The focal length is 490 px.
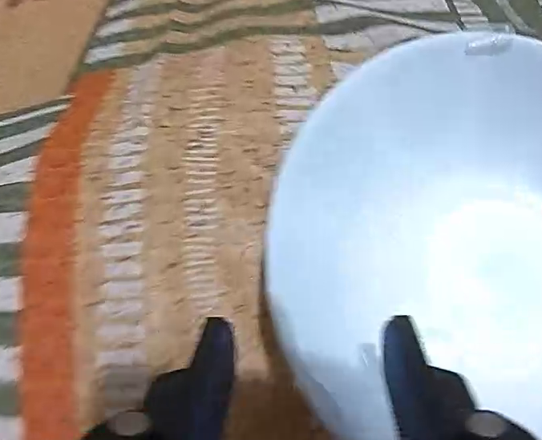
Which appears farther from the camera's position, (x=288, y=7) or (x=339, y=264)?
(x=288, y=7)

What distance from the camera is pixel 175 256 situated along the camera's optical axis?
16.1 centimetres

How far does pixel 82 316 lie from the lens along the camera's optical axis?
0.502ft

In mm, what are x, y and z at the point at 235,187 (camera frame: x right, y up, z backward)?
(-12, 11, -170)

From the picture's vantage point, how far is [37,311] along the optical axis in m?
0.153

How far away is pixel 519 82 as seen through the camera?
14.5cm

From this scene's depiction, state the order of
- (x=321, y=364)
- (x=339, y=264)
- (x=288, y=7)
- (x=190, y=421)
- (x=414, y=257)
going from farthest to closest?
(x=288, y=7) > (x=414, y=257) > (x=339, y=264) > (x=321, y=364) > (x=190, y=421)

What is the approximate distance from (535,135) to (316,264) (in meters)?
0.094

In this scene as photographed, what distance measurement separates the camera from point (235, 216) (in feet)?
0.547

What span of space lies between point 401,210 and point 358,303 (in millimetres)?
36

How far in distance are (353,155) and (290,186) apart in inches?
0.96

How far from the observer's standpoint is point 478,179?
0.161 m

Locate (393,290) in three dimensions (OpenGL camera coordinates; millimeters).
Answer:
(37, -22, -145)

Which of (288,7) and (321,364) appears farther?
(288,7)

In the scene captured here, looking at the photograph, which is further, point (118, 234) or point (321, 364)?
point (118, 234)

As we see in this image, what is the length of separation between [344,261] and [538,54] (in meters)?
0.095

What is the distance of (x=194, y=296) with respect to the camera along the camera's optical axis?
15.7 cm

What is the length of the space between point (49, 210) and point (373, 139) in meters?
0.115

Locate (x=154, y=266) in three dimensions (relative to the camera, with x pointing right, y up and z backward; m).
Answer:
(-0.039, -0.015, -0.160)

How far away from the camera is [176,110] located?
184mm

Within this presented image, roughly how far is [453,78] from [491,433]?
11.2 cm

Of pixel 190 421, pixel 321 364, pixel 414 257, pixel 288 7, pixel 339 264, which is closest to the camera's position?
pixel 190 421

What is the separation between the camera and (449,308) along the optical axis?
5.96 inches
